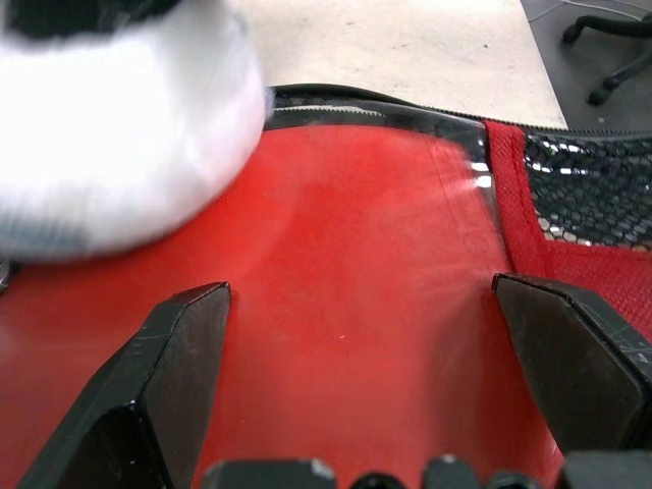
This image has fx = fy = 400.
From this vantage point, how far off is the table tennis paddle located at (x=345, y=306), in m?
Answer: About 0.106 m.
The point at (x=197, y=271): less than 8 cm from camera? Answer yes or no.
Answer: No.
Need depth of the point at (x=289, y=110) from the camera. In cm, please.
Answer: About 13.8 cm.
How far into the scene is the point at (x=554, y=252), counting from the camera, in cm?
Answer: About 11.1 cm.
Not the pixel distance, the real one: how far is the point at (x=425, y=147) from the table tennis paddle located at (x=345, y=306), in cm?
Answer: About 6.1 cm.
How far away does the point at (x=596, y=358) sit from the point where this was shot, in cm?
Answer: About 6.6 cm.
